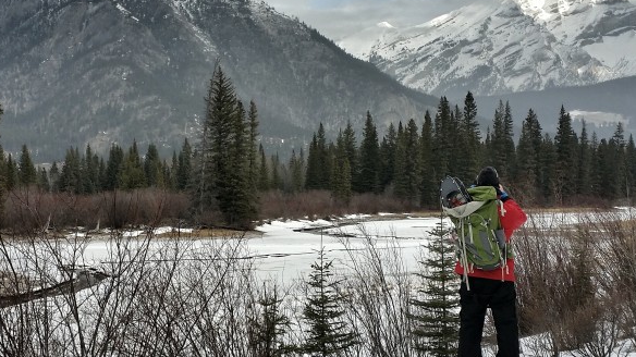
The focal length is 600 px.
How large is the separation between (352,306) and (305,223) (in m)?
51.4

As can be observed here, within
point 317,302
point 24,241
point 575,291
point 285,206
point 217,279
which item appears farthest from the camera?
point 285,206

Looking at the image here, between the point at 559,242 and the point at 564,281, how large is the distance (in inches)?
74.9

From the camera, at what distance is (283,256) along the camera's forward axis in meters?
33.1

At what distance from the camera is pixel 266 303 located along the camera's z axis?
7.50m

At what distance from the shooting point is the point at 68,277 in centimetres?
524

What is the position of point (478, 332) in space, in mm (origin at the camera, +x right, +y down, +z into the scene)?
(1528, 1484, 5948)

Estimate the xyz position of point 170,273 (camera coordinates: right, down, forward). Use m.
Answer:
(-1.47, 0.95, 5.87)

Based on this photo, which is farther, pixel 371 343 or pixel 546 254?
pixel 546 254

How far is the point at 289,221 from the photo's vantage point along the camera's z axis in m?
64.4

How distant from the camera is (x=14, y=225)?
5.38 meters

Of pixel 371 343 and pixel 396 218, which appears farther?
pixel 396 218

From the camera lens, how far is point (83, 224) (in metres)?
6.17

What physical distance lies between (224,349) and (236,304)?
0.89 m

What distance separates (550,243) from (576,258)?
1.33 metres

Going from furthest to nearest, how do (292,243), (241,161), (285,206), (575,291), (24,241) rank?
1. (285,206)
2. (241,161)
3. (292,243)
4. (575,291)
5. (24,241)

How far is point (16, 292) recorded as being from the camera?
4944 millimetres

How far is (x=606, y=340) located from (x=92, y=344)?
34.3 feet

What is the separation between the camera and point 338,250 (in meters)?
33.1

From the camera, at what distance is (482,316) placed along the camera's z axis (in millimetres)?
6058

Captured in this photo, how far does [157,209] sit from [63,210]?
121cm

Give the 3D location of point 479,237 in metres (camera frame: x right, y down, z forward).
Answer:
(1.53, 0.57, 5.92)

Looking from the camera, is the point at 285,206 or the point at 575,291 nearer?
the point at 575,291
